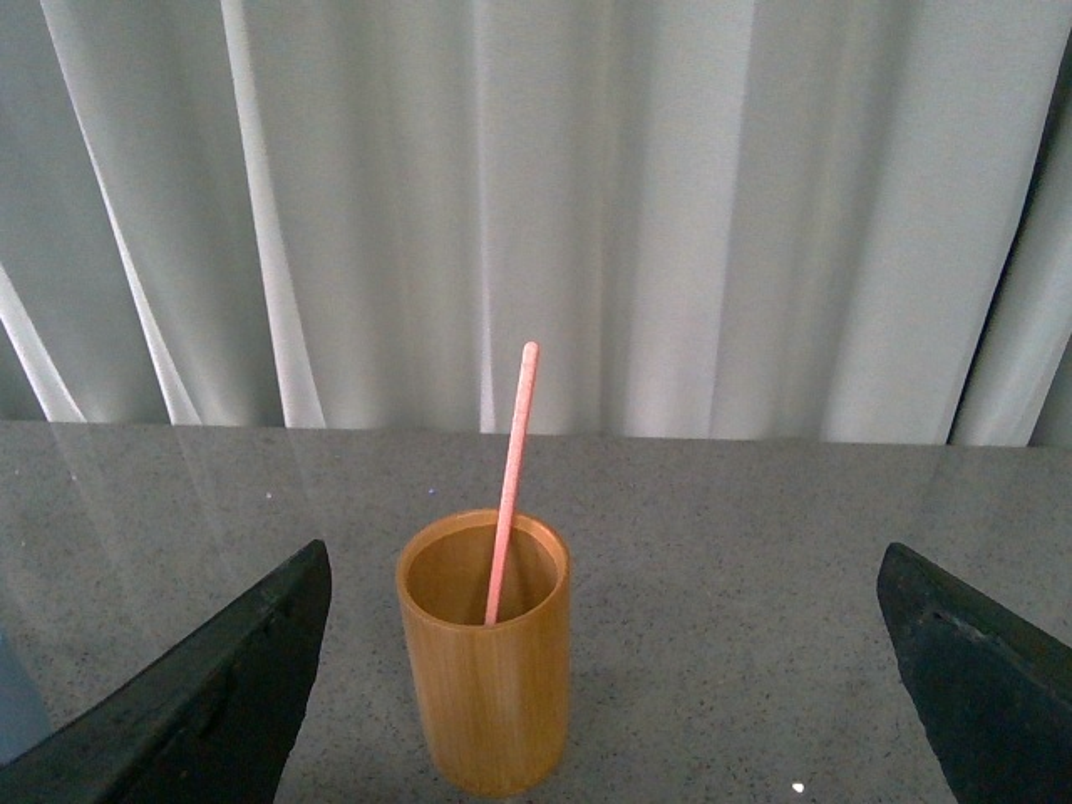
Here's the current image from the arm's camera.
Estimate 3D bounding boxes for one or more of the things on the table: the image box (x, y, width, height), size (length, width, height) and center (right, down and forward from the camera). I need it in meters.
1. orange cup: [395, 509, 176, 288], [0.080, 0.080, 0.129], [-0.024, 0.136, 0.344] m

